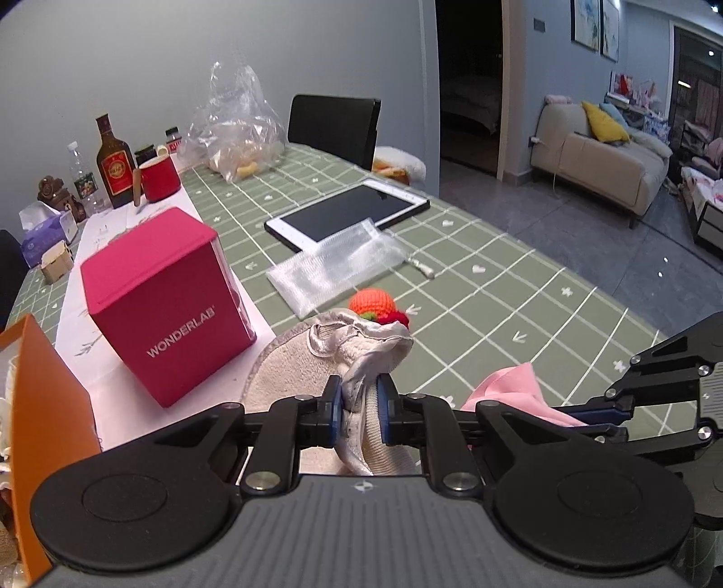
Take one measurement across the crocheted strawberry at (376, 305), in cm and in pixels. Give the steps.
Physical size ≈ 5.2 cm
Edge pixels: (351, 296), (408, 316)
Size in the image = √((408 − 351)² + (316 − 296)²) = 60 px
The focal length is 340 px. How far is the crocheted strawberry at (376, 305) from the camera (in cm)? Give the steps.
Depth = focal length × physical size ÷ size in the image = 340 × 5.2 ÷ 60 = 29.5 cm
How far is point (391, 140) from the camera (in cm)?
134.8
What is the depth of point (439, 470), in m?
0.064
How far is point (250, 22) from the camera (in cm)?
74.1
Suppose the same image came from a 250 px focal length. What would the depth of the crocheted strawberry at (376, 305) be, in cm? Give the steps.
Depth = focal length × physical size ÷ size in the image = 250 × 5.2 ÷ 60 = 21.7 cm
